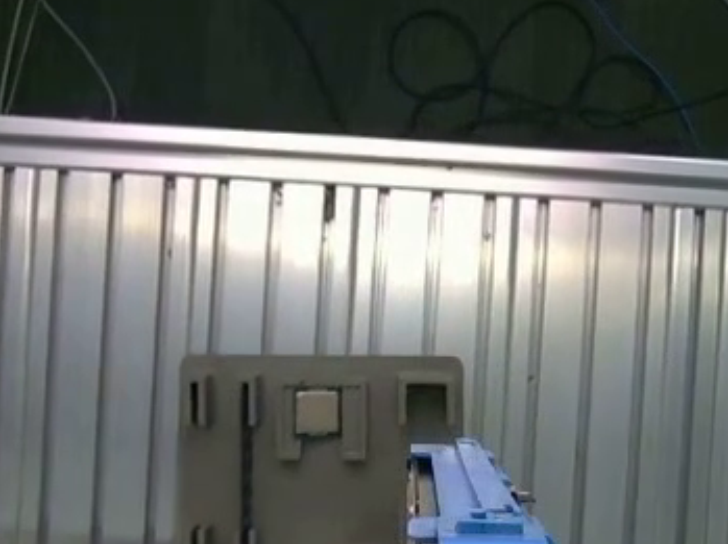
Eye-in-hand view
Pixel column 293, row 63 and pixel column 326, row 144: which one is nearer to the camera?
pixel column 326, row 144
Which object has the greater depth, pixel column 672, row 447 or pixel column 445, row 59?
pixel column 445, row 59
Quick one: depth of pixel column 658, row 472?
60 centimetres
